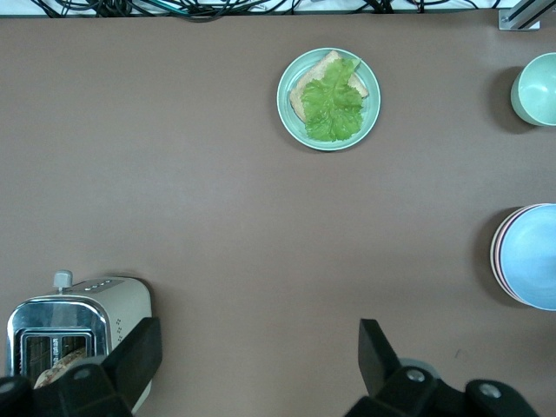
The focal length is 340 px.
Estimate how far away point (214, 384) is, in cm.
66.3
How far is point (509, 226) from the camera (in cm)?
62.2
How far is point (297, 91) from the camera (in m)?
0.65
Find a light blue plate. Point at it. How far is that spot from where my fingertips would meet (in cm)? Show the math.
Where the fingertips would meet: pixel (259, 339), depth ≈ 16.4 cm
Light blue plate: pixel (527, 249), depth ≈ 64.8 cm
Forward = object depth - fingertip depth = 64.8 - 16.4 = 48.4 cm
Right of the fingertips ≈ 49.0 cm
Down from the fingertips ≈ 1.1 cm
Total distance = sqrt(forward^2 + right^2 + down^2) = sqrt(48.4^2 + 49.0^2 + 1.1^2) = 68.9 cm
